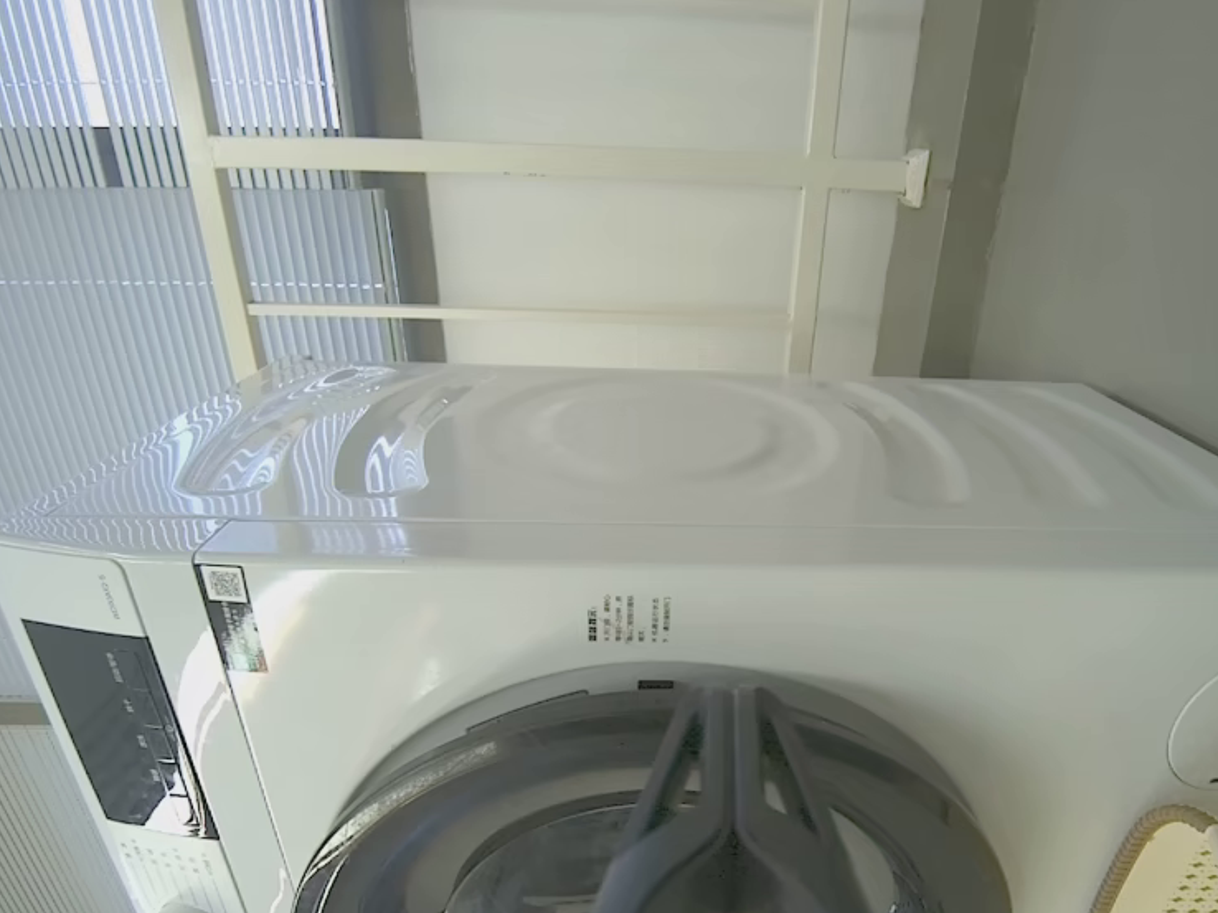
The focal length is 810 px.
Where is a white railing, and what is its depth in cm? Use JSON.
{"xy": [807, 170], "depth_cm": 108.2}
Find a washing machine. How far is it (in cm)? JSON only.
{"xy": [382, 600], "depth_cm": 41.7}
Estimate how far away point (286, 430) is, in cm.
56.7
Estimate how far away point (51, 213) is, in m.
1.183
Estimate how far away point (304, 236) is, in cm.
116.8
